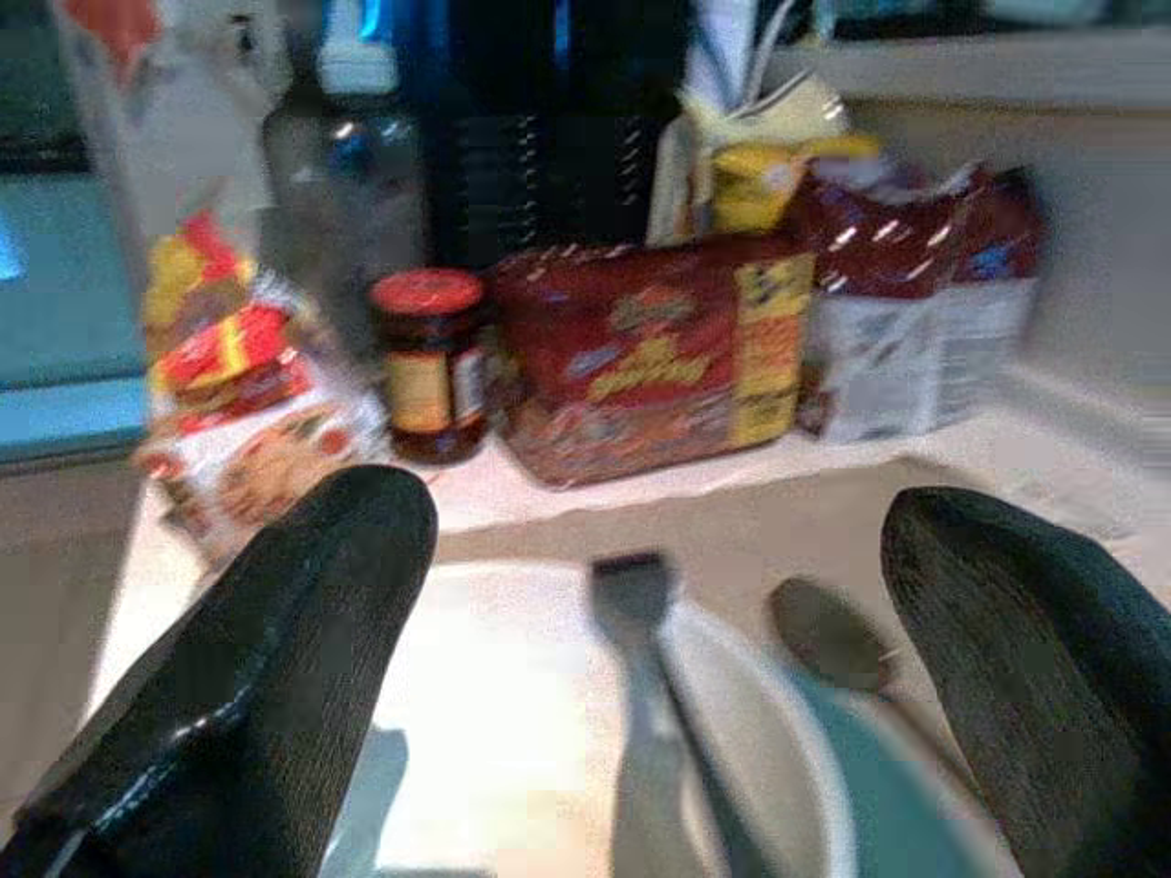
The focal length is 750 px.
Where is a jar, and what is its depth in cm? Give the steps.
Position in the image: (429, 310)
Opposite edges: (425, 269), (431, 463)
Size in pixels = √((431 - 425)² + (463 - 269)²) = 194 px
Physical size ≈ 11.9 cm
Distance = focal length × physical size / size in pixels = 750 × 11.9 / 194 = 46.0 cm
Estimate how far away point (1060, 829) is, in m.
0.07
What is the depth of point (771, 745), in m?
0.19
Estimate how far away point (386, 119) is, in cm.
43.8
